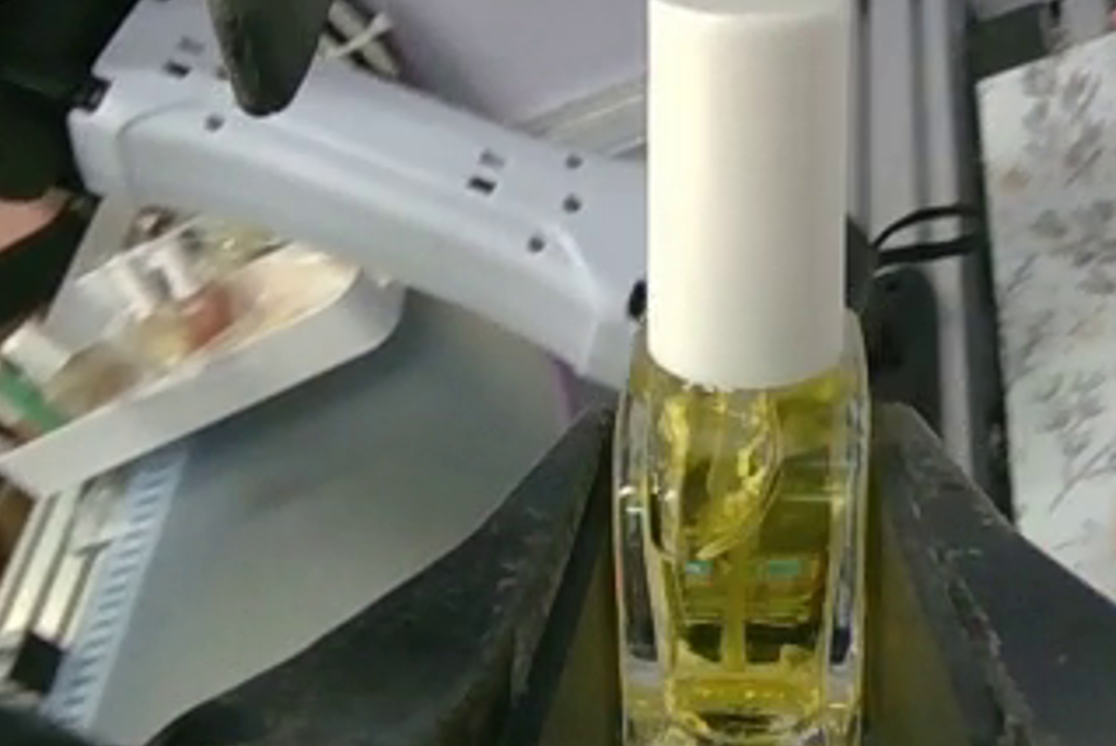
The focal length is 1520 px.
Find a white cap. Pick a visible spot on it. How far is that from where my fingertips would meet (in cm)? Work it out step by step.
Where the fingertips would meet: at (747, 428), depth ≈ 14.9 cm
White cap: at (753, 173), depth ≈ 11.3 cm
Ahead = object depth − fingertip depth = 11.3 − 14.9 = -3.6 cm
Right of the fingertips ≈ 0.1 cm
Down from the fingertips ≈ -2.3 cm
Total distance = √(ahead² + right² + down²) = √((-3.6)² + 0.1² + (-2.3)²) = 4.3 cm
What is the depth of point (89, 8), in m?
0.474
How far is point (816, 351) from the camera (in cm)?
12.0
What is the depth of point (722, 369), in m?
0.118
